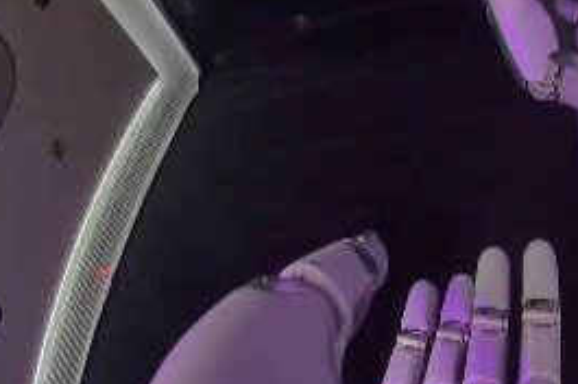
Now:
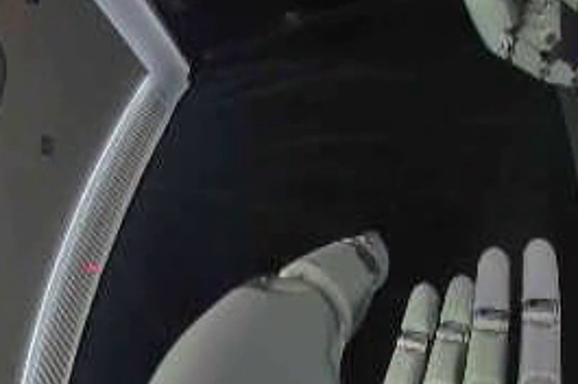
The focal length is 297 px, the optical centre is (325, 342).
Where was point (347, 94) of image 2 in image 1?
[357, 99]
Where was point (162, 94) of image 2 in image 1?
[172, 98]
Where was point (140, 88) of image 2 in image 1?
[151, 91]
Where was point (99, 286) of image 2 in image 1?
[109, 289]
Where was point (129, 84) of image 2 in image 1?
[140, 87]
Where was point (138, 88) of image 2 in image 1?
[149, 91]
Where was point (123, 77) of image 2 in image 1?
[133, 80]
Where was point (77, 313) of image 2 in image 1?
[88, 315]
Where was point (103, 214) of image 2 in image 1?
[114, 217]
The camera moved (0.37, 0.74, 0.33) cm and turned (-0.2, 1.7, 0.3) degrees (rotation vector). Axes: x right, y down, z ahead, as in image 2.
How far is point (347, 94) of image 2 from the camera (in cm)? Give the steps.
In image 1: (357, 99)
Lens distortion: too large to triangulate
Depth by eye ~ 81.3 cm
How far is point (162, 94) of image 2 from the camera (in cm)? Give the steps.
In image 1: (172, 98)
Lens distortion: too large to triangulate
Depth by eye ~ 138.3 cm
